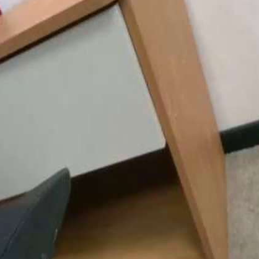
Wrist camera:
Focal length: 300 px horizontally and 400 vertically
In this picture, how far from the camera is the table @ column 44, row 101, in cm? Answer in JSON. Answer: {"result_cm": 41.1}
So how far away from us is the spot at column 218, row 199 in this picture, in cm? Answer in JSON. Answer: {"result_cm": 60.4}
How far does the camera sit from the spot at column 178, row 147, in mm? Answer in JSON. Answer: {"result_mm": 411}
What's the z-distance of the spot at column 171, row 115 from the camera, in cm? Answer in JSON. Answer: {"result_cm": 40.3}
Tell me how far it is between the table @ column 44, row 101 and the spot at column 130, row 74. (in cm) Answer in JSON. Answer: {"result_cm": 12.2}
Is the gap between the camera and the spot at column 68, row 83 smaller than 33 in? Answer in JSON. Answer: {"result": true}
